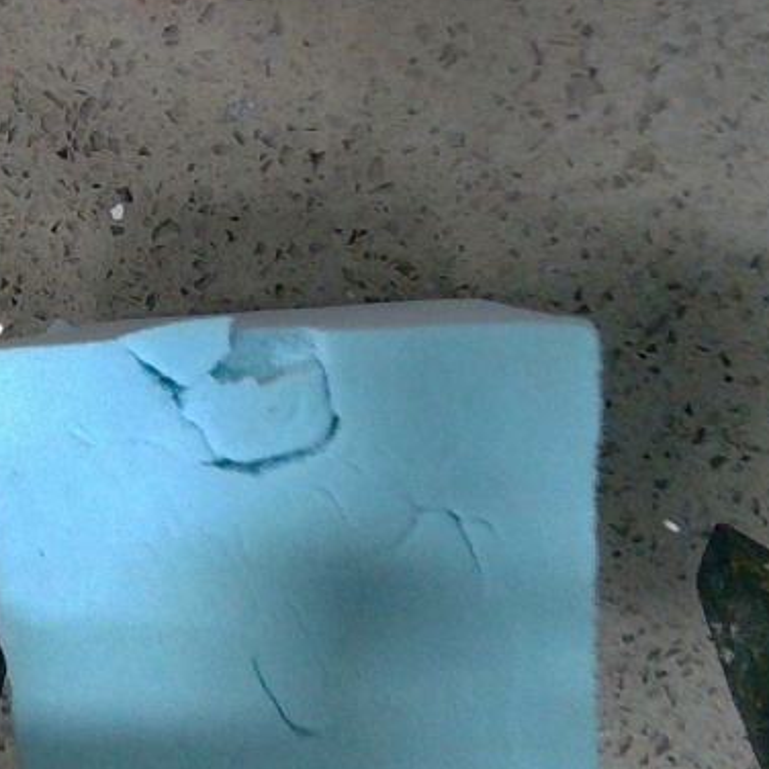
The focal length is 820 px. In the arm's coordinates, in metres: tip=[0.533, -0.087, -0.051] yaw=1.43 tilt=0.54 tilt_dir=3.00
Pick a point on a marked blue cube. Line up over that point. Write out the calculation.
Marked blue cube: at (291, 536)
Going straight down, the gripper lands at: (357, 552)
Error right in the image ≈ -0.009 m
Error up in the image ≈ 0.006 m
Image right, in the arm's axes = (cos(yaw), sin(yaw)) = (cos(1.43), sin(1.43)) = (0.140, 0.990)
Image up, in the arm's axes = (-sin(yaw), cos(yaw)) = (-0.990, 0.140)
Move = error right × image right + error up × image up = -0.009 × (0.140, 0.990) + 0.006 × (-0.990, 0.140) = (-0.007, -0.008) m
Goal = tip + move = (0.533, -0.087) + (-0.007, -0.008) = (0.526, -0.095) m
Length of the move = √((-0.007)² + (-0.008)²) = 0.011 m
Lined up before the move (within 0.02 m)? 0.011 < 0.02, so yes
